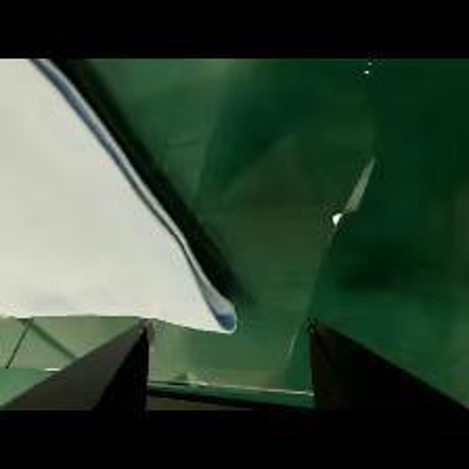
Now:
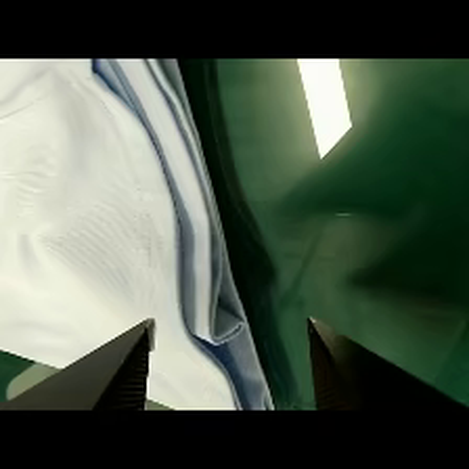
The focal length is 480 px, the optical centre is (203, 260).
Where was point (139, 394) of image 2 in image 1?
on the gripper
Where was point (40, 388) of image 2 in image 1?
on the gripper
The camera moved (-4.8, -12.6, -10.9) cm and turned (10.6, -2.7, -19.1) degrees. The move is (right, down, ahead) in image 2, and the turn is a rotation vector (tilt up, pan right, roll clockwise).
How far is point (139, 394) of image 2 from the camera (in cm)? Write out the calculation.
In image 1: it moves with the camera, so can't triangulate
Estimated depth ≈ 15.0 cm
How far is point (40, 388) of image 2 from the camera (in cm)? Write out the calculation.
In image 1: it moves with the camera, so can't triangulate
Estimated depth ≈ 11.2 cm
